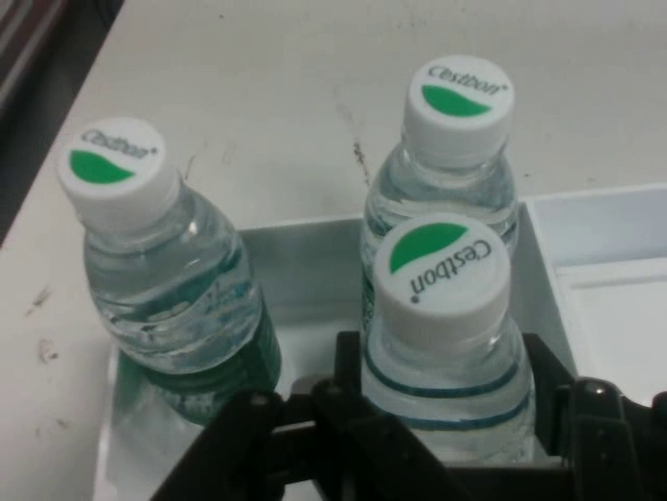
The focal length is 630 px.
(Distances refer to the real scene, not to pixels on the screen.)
measured distance pixel (545, 362) to pixel (208, 249) = 4.5 inches
depth of pixel (70, 214) = 16.4 inches
depth at pixel (546, 45) = 18.6 inches
depth separation pixel (545, 362) to pixel (208, 249) = 2.1 inches
